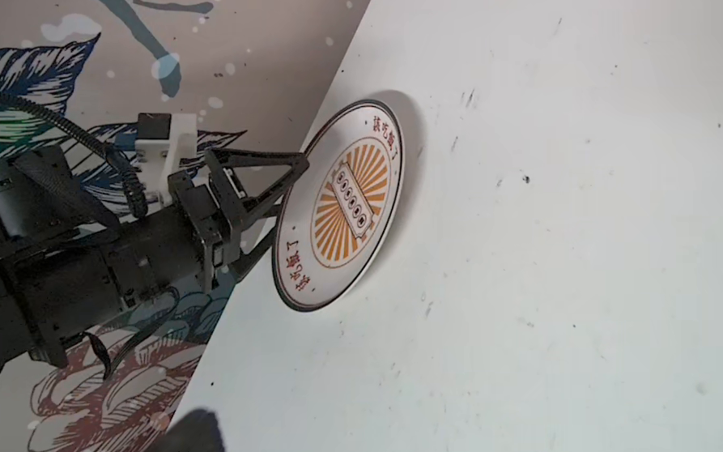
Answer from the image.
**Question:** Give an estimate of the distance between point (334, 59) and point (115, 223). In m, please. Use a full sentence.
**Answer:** distance from point (334, 59) to point (115, 223) is roughly 0.320 m

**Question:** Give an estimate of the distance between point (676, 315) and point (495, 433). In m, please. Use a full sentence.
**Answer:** distance from point (676, 315) to point (495, 433) is roughly 0.123 m

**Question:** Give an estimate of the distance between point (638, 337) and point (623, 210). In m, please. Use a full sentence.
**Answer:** distance from point (638, 337) to point (623, 210) is roughly 0.065 m

